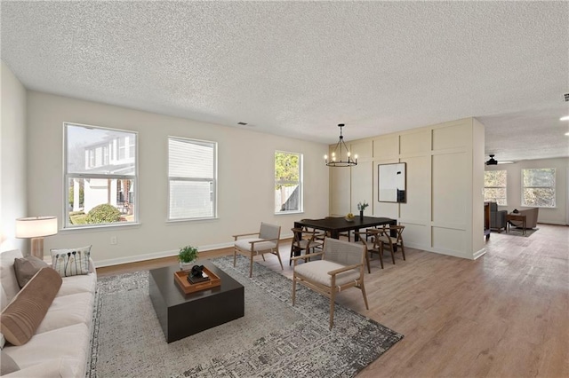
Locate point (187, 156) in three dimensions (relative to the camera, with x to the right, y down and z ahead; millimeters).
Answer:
(-1991, -664, 5035)

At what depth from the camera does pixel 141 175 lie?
4.47 m

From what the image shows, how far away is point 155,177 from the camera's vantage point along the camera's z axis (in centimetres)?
462

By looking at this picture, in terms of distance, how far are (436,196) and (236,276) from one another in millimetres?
4381

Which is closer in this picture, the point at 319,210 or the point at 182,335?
the point at 182,335

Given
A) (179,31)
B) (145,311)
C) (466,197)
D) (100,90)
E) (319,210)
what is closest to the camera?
(179,31)

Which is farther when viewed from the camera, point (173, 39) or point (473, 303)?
point (473, 303)

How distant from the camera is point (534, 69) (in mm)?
2766

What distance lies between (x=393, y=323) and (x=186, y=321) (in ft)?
6.57

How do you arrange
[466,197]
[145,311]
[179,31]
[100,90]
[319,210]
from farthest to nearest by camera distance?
[319,210] → [466,197] → [100,90] → [145,311] → [179,31]

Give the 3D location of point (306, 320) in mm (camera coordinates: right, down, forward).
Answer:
(222, 1343, 2504)

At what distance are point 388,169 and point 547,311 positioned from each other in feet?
12.5

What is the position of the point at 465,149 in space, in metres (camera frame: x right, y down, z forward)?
(3.49, -0.76, 4.75)

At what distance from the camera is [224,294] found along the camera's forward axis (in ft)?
7.96

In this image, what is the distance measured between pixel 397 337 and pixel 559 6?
2911mm

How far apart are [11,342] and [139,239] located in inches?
123

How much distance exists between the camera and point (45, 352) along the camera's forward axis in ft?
4.76

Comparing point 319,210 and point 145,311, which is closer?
point 145,311

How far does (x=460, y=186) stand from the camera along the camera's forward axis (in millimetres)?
4859

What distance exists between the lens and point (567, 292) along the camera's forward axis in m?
3.24

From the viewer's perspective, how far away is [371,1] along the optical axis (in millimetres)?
1787

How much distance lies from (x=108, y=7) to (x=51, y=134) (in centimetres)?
291

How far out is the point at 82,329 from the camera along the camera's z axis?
1.73 meters
